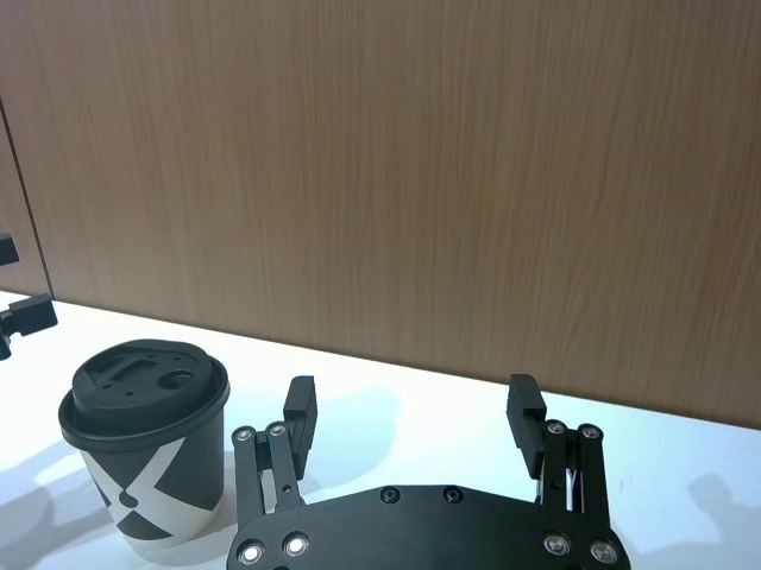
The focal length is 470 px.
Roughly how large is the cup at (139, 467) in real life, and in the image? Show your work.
True size ≈ 12.2 cm
Endpoints: (135, 546), (147, 340)
Size in the image = √((147 − 135)² + (546 − 340)²) = 206 px
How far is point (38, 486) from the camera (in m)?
0.324
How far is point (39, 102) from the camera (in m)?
0.505
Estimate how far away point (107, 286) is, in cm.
57.7
